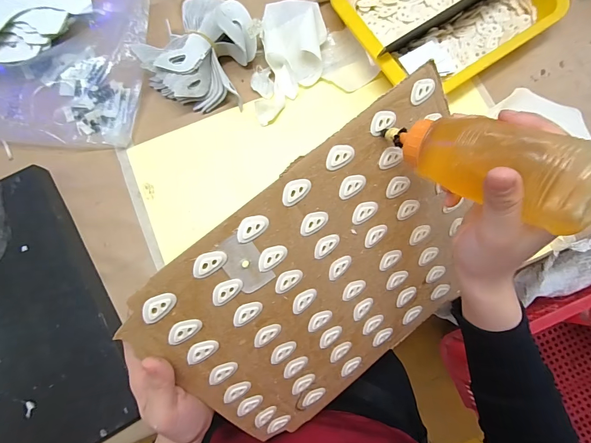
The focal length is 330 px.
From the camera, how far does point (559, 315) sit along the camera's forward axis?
1.825ft

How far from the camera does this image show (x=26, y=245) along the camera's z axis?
1.170ft

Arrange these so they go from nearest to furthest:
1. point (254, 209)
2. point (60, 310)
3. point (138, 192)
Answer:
point (254, 209) < point (60, 310) < point (138, 192)

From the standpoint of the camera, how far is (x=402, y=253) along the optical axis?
316mm

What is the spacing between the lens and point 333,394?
1.125 feet

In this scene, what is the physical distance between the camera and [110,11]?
408 millimetres

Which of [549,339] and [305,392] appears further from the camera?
[549,339]

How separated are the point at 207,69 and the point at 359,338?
353 millimetres

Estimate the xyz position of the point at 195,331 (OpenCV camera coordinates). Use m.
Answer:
(-0.077, 0.084, 0.251)

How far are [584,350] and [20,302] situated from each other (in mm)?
1010

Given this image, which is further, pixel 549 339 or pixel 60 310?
pixel 549 339

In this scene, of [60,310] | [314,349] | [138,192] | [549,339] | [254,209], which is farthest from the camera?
[549,339]

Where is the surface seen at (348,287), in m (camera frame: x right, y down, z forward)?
(0.050, 0.062, 0.304)

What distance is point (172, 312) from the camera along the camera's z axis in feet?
0.790

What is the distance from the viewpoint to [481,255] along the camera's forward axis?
0.223 m

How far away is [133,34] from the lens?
15.16 inches

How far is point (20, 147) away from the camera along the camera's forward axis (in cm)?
40.4

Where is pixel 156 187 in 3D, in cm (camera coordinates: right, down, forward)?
(-16.9, -4.2, 39.7)

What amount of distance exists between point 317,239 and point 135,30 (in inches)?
13.21

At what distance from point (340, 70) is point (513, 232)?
311mm

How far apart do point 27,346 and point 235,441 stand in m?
0.267

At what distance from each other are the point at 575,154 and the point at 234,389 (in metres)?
0.293
